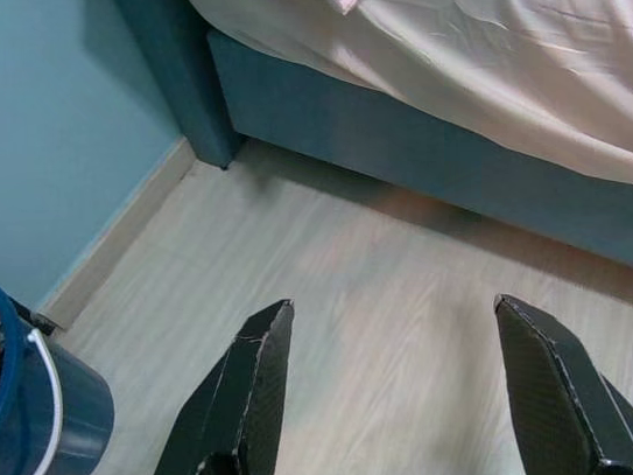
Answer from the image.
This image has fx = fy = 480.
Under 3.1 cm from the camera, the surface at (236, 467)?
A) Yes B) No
B
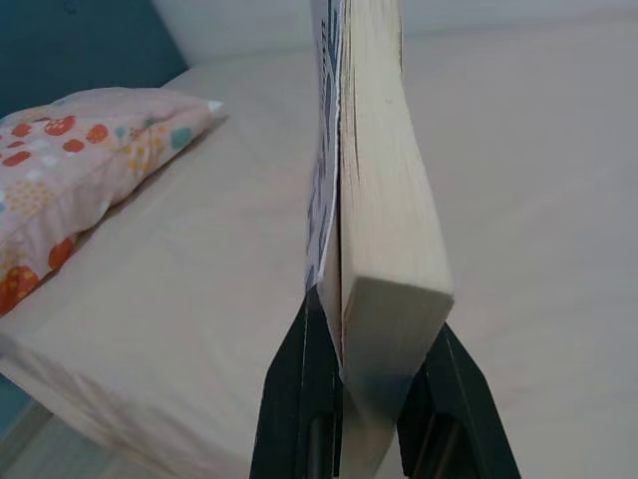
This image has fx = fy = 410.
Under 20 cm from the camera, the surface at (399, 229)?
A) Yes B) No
A
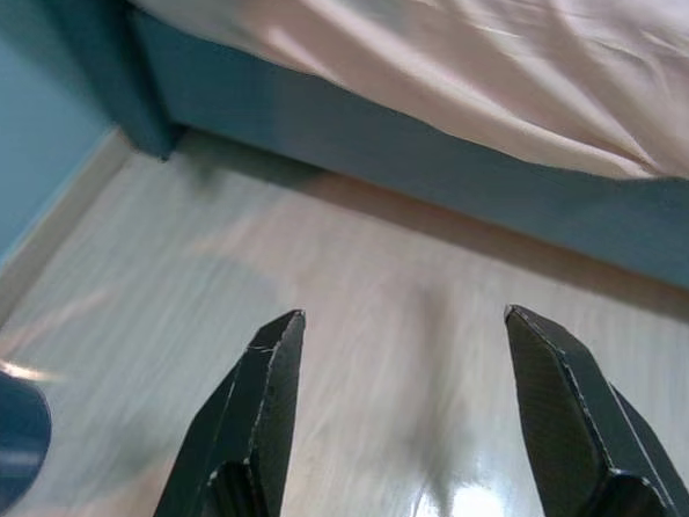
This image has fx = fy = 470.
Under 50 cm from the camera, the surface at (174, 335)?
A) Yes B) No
B
